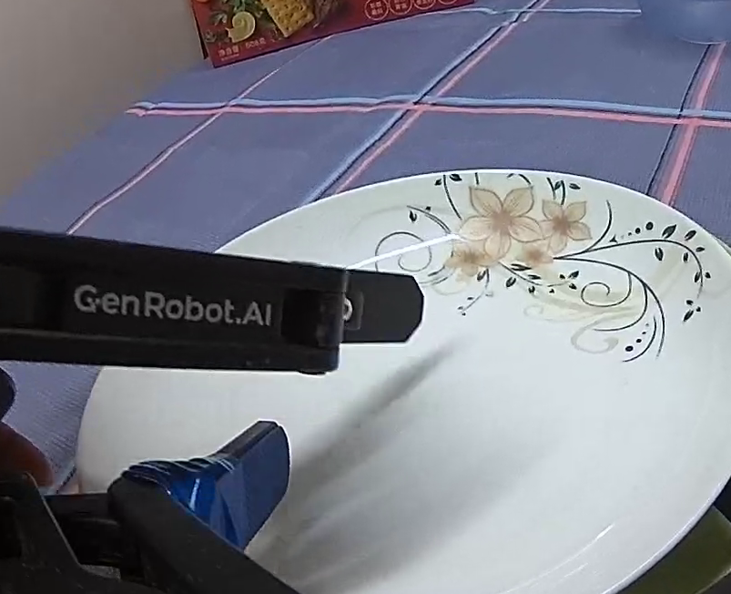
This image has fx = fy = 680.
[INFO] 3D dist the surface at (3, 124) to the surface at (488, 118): 508 millimetres
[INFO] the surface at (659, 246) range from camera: 165 millimetres
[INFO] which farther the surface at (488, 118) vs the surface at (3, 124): The surface at (3, 124)
